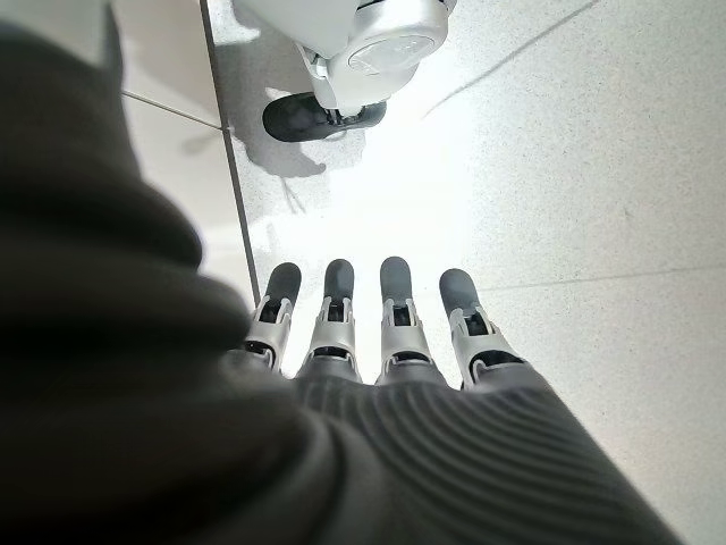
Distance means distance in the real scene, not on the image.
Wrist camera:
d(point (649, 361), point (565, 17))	0.523 m.
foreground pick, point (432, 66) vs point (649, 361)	Point (432, 66).
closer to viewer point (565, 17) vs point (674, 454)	Point (565, 17).
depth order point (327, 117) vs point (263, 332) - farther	Point (327, 117).
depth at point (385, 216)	0.499 m.
